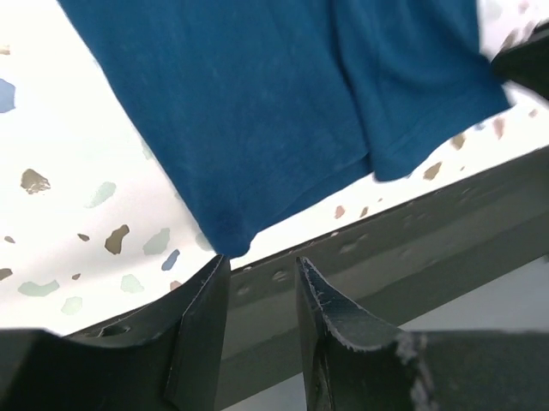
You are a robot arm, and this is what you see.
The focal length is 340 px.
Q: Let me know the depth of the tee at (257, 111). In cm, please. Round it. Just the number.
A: 19
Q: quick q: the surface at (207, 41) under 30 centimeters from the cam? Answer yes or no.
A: Yes
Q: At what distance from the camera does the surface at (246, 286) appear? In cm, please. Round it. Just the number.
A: 23
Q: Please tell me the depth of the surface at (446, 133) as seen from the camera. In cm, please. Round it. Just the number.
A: 23
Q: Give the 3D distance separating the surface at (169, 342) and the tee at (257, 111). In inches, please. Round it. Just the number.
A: 6
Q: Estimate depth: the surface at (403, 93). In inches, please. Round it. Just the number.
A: 8
